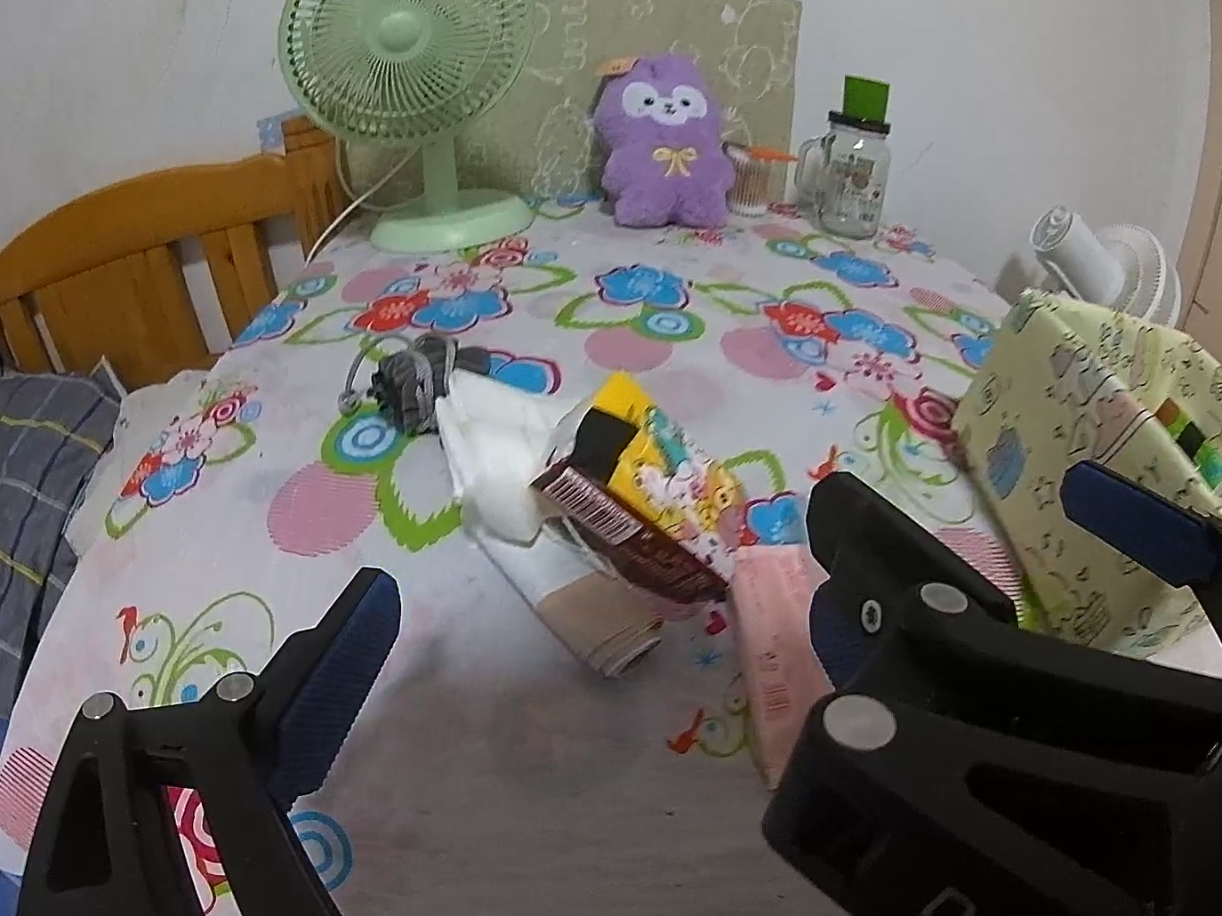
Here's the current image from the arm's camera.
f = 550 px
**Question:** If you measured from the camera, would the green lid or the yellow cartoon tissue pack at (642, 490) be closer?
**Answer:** the yellow cartoon tissue pack

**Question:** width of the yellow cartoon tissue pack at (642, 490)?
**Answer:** approximately 5.2 centimetres

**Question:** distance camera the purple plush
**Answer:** approximately 49.8 centimetres

